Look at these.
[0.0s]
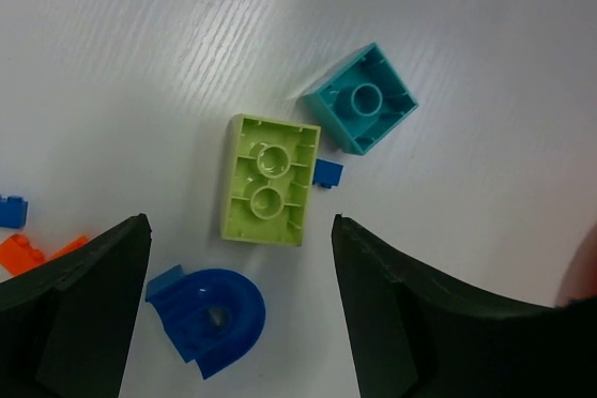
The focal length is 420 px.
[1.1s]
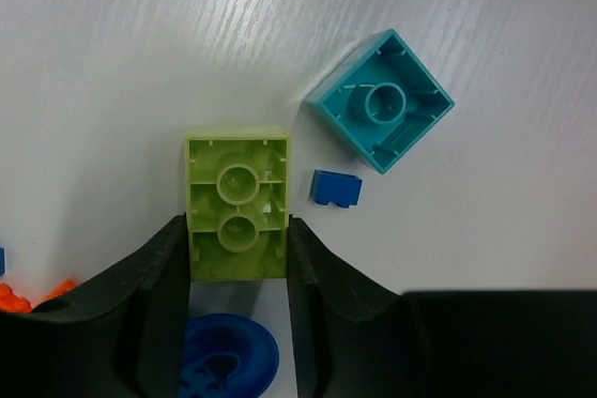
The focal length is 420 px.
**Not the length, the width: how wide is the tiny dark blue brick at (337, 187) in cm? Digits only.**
1.2

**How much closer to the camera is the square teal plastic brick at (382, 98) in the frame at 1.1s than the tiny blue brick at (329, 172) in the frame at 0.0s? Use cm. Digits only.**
4.7

